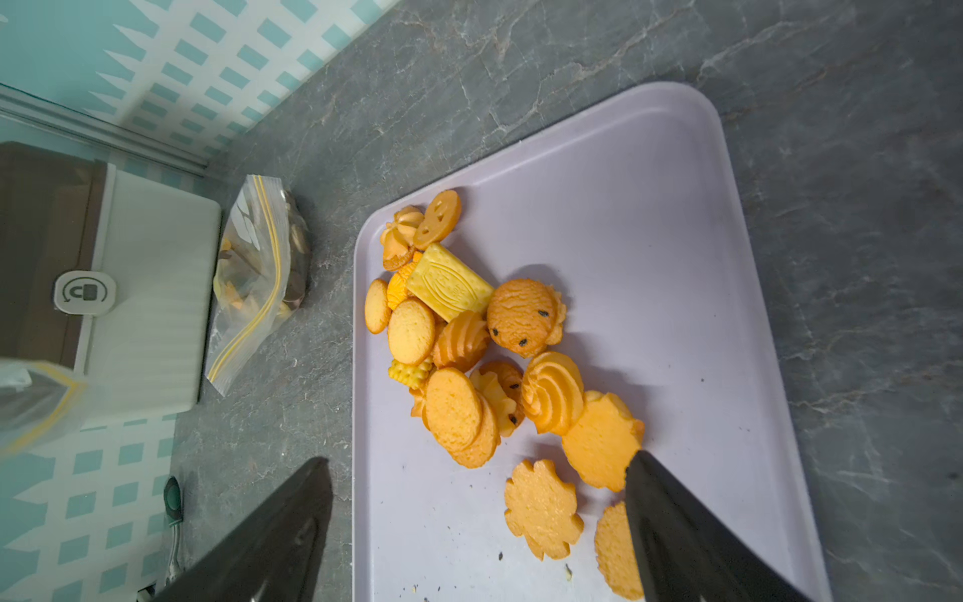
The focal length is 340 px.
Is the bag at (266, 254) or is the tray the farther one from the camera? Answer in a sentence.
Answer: It would be the bag.
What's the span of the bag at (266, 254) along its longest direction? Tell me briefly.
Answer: Maybe 5.5 inches.
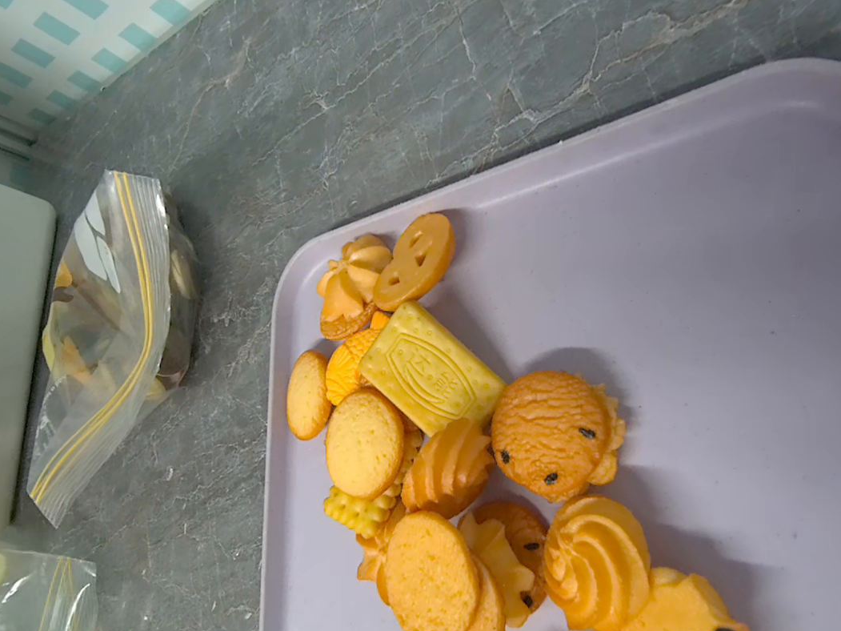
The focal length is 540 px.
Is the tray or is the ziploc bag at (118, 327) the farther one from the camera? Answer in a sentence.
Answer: It would be the ziploc bag.
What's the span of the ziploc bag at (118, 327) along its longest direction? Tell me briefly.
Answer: Maybe 5.4 inches.
